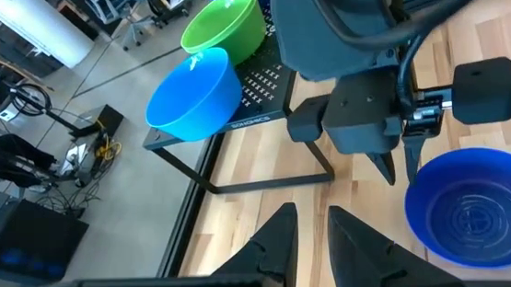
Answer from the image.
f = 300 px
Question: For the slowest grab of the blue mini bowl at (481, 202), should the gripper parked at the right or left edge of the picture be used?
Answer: left

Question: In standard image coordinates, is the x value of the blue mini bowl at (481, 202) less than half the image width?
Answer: no

